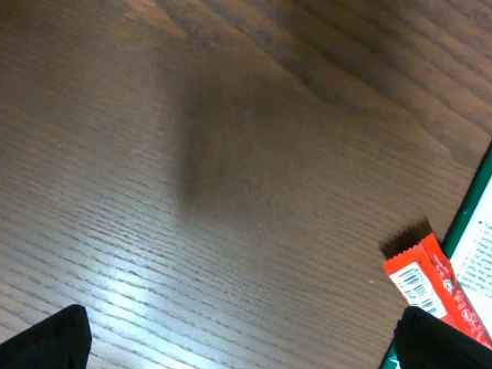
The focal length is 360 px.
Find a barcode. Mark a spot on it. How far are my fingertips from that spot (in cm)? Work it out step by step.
Where the fingertips would meet: pixel (236, 326), depth: about 9.5 cm
Barcode: pixel (412, 283), depth: about 19.2 cm
Forward = object depth - fingertip depth = 19.2 - 9.5 = 9.7 cm
Right of the fingertips: about 9.4 cm
Down from the fingertips: about 1.1 cm
Distance = sqrt(forward^2 + right^2 + down^2) = sqrt(9.7^2 + 9.4^2 + 1.1^2) = 13.6 cm
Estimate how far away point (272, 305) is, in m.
0.204
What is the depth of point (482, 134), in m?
0.202
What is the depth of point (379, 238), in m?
0.204
